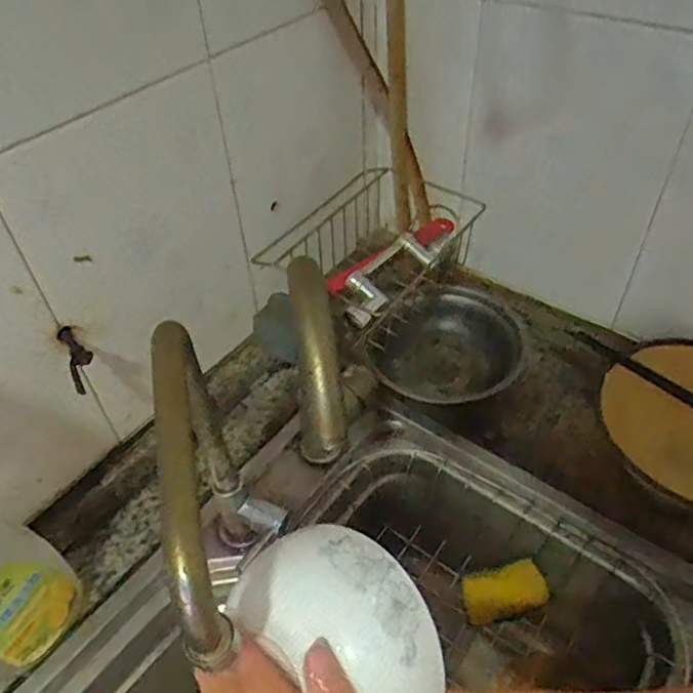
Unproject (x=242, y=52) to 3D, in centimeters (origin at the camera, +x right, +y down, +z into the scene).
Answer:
(-8.9, -25.2, 51.8)

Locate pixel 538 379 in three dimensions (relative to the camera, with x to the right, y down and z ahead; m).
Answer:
(0.223, 0.039, 0.701)

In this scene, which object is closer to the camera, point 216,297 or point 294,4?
point 294,4

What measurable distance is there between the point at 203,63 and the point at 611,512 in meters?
0.54

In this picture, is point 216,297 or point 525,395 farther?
point 525,395

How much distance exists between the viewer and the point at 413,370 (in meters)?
0.74

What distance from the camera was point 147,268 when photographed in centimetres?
53.9

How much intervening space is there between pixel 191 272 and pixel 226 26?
0.22m

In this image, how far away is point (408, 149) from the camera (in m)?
0.72

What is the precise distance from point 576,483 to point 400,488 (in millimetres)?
193

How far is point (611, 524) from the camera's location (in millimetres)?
564

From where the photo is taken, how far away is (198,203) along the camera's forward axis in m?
0.56

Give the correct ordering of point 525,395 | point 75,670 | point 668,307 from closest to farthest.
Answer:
1. point 75,670
2. point 668,307
3. point 525,395

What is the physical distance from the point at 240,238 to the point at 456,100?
304 mm

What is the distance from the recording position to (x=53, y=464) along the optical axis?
53.4cm

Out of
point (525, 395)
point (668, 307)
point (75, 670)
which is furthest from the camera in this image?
point (525, 395)

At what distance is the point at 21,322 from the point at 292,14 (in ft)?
1.16

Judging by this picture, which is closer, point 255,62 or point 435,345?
point 255,62

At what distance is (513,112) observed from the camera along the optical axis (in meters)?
0.66

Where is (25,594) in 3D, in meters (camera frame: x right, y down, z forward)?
(-0.247, 0.190, 0.465)

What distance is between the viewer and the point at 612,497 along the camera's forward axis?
58.2 centimetres

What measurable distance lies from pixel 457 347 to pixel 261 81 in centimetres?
37.4

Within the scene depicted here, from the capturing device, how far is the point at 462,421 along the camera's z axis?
65.4 cm
